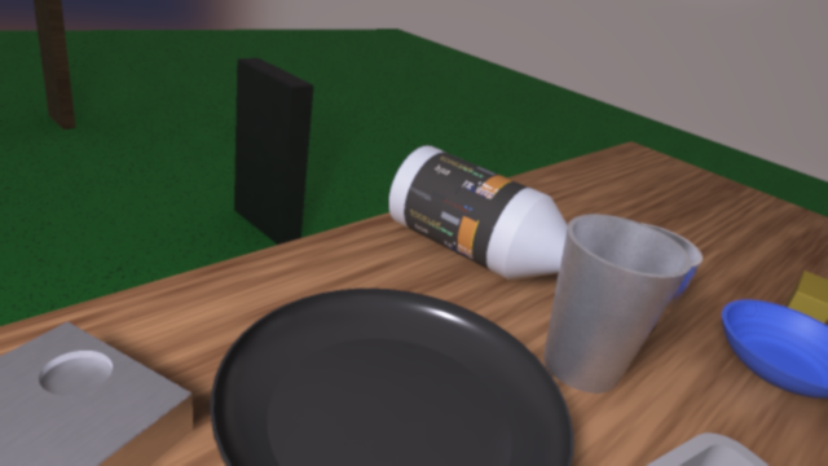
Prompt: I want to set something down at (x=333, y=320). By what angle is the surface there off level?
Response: 27 deg

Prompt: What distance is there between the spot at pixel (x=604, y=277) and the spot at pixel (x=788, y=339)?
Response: 20.8 centimeters

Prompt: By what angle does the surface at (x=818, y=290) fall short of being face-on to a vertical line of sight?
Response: 0 deg

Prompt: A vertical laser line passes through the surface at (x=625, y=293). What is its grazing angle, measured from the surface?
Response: 6 deg

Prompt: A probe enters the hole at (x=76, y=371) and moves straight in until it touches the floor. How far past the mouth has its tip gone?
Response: 0.4 centimeters

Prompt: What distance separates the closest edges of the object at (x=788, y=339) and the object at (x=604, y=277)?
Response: 7.2 centimeters

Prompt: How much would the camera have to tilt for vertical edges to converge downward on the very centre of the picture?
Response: 62 deg

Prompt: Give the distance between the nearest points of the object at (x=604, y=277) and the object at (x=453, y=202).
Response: 2.7 centimeters

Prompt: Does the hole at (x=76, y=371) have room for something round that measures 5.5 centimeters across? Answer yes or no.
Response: no

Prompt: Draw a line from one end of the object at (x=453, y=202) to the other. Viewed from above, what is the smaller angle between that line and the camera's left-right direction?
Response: 38 deg

